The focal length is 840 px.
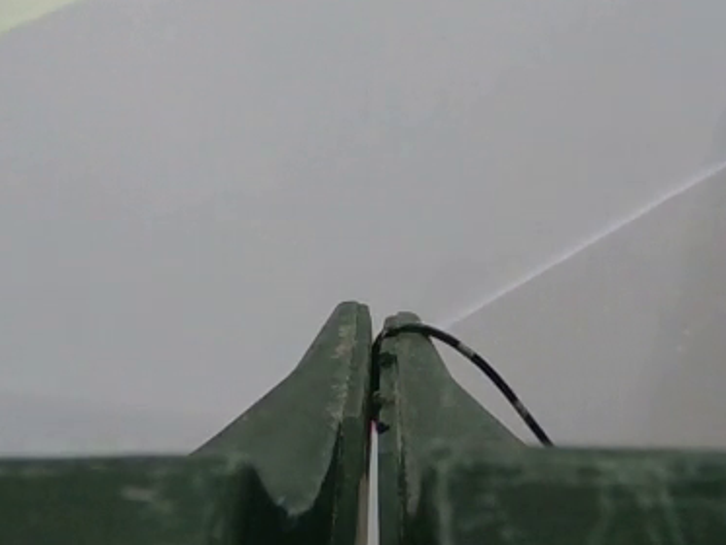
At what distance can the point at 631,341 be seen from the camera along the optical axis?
2.388 ft

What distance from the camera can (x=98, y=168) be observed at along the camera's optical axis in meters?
0.623

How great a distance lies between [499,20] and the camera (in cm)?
68.6

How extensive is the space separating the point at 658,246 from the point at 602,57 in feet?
0.564

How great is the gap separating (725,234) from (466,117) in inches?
10.44

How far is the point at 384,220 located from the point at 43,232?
0.841 feet

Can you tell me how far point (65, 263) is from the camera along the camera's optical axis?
0.622 m

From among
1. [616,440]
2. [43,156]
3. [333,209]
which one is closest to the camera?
[43,156]

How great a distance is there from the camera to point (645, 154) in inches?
28.47

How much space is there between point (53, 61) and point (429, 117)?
289 millimetres

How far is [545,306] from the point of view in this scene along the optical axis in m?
0.708

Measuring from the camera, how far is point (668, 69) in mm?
725

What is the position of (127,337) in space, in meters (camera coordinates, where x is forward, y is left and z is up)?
(0.635, 0.175, -0.048)

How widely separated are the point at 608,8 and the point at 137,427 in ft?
1.696

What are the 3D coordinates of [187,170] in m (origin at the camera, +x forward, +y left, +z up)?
(0.638, 0.132, 0.078)

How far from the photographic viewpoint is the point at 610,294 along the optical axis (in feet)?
2.365

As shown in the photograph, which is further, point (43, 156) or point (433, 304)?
point (433, 304)

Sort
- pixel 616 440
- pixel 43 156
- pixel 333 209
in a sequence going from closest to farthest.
pixel 43 156 → pixel 333 209 → pixel 616 440

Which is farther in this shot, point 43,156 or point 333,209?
point 333,209

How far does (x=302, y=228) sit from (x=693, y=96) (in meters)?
0.370

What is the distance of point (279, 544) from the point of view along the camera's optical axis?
4.7 centimetres

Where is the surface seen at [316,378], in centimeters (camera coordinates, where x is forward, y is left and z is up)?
(10.8, 0.6, -1.3)

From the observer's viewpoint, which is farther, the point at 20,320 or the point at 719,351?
the point at 719,351
